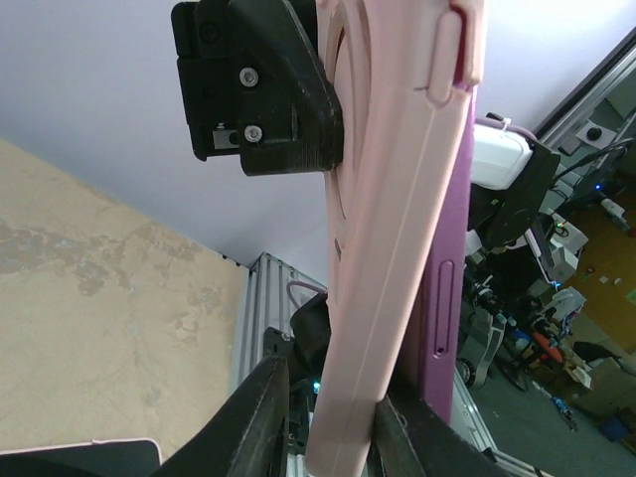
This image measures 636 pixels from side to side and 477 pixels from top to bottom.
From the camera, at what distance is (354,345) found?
67 mm

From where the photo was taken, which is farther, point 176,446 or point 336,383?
point 176,446

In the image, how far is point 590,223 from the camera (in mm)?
3416

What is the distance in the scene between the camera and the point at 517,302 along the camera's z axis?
1.731 metres

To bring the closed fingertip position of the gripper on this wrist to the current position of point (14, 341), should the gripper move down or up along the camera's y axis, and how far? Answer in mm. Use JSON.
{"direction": "down", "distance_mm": 64}

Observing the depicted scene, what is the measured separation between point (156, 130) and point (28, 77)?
19.8cm

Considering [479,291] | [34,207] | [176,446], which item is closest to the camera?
[176,446]

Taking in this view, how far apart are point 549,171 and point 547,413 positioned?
11.976 feet

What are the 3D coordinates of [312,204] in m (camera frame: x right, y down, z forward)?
(-0.014, -0.070, 0.772)

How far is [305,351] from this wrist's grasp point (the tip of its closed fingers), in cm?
40.1

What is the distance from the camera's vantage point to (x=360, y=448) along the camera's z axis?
2.95 inches

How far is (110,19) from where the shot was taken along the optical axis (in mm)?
581

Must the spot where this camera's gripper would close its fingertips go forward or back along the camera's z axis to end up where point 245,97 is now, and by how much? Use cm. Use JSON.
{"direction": "forward", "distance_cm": 5.3}

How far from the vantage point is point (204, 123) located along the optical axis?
169 mm

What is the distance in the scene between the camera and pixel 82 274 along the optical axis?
482mm

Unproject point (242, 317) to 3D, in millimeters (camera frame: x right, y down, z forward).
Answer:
(-122, 124, 619)

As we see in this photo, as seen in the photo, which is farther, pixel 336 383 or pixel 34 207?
pixel 34 207

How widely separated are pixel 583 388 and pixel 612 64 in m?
3.643

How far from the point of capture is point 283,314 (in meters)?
0.698

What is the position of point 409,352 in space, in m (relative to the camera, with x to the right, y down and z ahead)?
(0.017, 0.022, 0.075)

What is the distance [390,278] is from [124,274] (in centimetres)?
54.3

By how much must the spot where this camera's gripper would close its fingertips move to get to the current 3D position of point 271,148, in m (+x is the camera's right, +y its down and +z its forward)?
(-0.019, -0.068, 0.052)

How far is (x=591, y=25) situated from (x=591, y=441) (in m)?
3.980

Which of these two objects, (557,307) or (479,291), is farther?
(557,307)

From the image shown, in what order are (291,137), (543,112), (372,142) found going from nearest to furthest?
1. (372,142)
2. (291,137)
3. (543,112)

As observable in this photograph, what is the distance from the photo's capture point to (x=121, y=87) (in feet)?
2.054

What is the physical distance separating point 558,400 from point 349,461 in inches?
166.10
